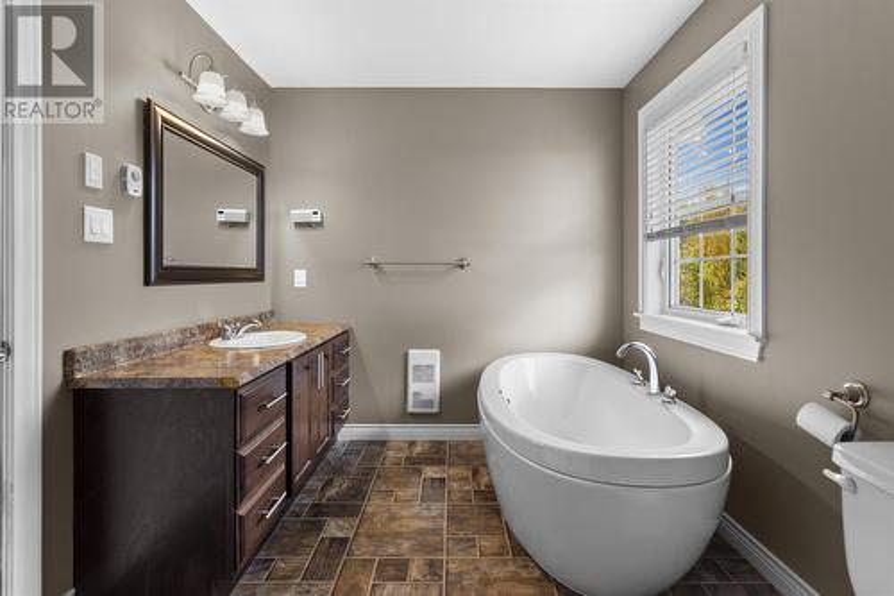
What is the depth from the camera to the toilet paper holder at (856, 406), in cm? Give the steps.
Edge pixels: (824, 391), (857, 432)
True span across the view ≈ 15.6 cm
Span in pixels = √((857 − 824)² + (432 − 391)²) = 53 px
Focal length ≈ 400 px
Distance from the camera = focal length × true span ÷ span in pixels = 400 × 15.6 ÷ 53 = 117.7 cm
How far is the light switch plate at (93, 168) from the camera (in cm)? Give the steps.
Edge pixels: (93, 153), (93, 189)
True span across the view ≈ 12.5 cm
Span in pixels = 189 − 153 = 36 px
Distance from the camera = focal length × true span ÷ span in pixels = 400 × 12.5 ÷ 36 = 138.9 cm
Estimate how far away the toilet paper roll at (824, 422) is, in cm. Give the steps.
Edge pixels: (798, 409), (843, 437)
True span across the view ≈ 15.2 cm
Span in pixels = √((843 − 798)² + (437 − 409)²) = 53 px
Distance from the camera = focal length × true span ÷ span in pixels = 400 × 15.2 ÷ 53 = 114.7 cm
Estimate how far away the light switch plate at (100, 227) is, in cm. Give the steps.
Edge pixels: (98, 206), (98, 243)
True span across the view ≈ 13.2 cm
Span in pixels = 243 − 206 = 37 px
Distance from the camera = focal length × true span ÷ span in pixels = 400 × 13.2 ÷ 37 = 142.7 cm
